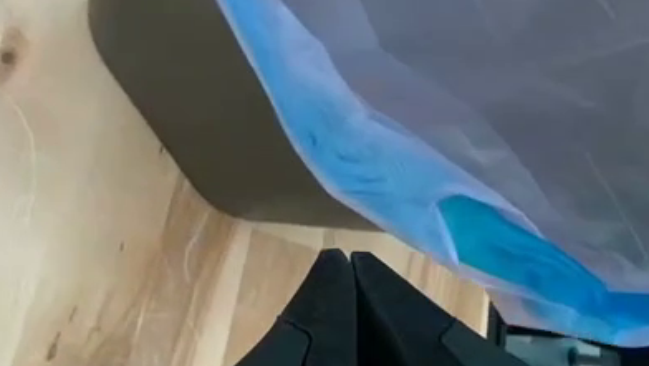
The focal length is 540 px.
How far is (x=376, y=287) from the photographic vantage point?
8.6 cm

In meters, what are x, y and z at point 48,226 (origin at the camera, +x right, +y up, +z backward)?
(-0.115, -0.018, -0.218)

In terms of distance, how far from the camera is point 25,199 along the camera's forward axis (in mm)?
214

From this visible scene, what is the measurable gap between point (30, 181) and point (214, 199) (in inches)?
3.14

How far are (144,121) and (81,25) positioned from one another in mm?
51

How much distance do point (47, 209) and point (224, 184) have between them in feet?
0.24

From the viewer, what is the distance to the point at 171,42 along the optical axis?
19.8cm

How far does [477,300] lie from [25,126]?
29.0 cm

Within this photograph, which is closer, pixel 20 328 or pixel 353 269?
pixel 353 269

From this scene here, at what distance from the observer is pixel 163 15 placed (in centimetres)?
19.1

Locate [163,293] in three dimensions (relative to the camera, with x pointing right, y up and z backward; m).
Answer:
(-0.074, -0.051, -0.242)

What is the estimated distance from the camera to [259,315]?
0.27 meters

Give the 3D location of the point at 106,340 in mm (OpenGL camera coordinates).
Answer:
(-93, -67, -224)

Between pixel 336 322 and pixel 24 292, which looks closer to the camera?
pixel 336 322

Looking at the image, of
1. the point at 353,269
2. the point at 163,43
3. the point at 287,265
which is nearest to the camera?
the point at 353,269

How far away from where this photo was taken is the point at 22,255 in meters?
0.21

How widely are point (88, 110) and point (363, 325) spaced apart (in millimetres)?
196

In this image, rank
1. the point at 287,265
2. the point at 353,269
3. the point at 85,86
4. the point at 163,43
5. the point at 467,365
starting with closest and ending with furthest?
1. the point at 467,365
2. the point at 353,269
3. the point at 163,43
4. the point at 85,86
5. the point at 287,265

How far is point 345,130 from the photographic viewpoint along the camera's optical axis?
11.0 centimetres

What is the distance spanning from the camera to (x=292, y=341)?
67mm

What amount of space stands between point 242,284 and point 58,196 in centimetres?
9.5

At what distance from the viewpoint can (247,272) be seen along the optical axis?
0.27m

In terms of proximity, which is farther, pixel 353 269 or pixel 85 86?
pixel 85 86
